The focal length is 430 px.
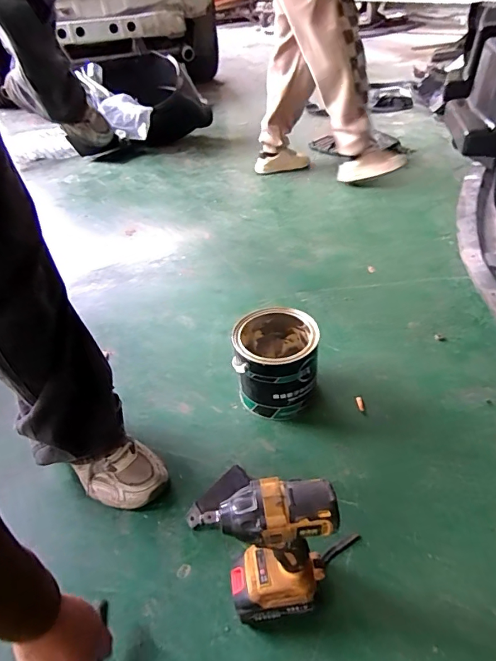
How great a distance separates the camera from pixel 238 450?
2.613 ft

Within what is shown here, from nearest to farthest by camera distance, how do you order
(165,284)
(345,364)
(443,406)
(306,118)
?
(443,406), (345,364), (165,284), (306,118)

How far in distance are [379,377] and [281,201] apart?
916 millimetres

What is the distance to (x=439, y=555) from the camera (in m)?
0.644

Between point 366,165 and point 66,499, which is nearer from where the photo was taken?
point 66,499

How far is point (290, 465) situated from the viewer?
0.767 m

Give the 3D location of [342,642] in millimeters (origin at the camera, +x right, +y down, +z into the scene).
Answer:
(122, 403, 560)

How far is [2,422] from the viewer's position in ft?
3.247

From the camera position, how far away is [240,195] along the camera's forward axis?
1651 mm

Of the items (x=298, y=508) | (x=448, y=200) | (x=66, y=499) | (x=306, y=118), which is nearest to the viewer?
(x=298, y=508)

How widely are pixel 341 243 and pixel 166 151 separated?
120.8 cm

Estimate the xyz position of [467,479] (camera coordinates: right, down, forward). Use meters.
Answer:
(0.371, 0.251, 0.730)

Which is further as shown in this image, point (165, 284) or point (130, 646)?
point (165, 284)

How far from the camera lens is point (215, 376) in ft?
3.093

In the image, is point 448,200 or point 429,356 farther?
point 448,200

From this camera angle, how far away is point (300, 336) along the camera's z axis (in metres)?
0.884

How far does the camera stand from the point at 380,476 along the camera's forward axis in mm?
747

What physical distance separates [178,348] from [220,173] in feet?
3.490

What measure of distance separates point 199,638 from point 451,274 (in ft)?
3.303

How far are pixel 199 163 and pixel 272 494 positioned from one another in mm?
1753

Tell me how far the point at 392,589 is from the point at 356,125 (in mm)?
1449

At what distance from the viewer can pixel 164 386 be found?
937 mm

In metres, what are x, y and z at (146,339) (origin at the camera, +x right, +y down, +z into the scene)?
(-0.247, 0.022, 1.051)
